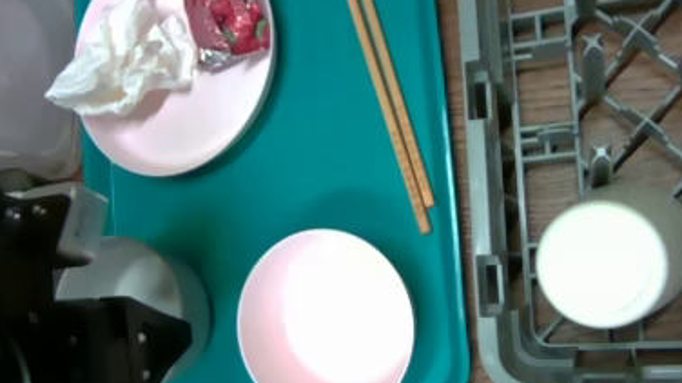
<question>What's nearer the camera in this picture, the spot at x=369, y=167 or the spot at x=545, y=158?</question>
<answer>the spot at x=545, y=158</answer>
<question>Let me know the depth of the spot at x=129, y=4. No need to be exact.</question>
<answer>50 centimeters</answer>
<question>Depth to the spot at x=341, y=68, please. No need to be exact.</question>
<answer>43 centimeters</answer>
<question>the depth at the spot at x=247, y=343? No need to be exact.</question>
<answer>38 centimeters</answer>
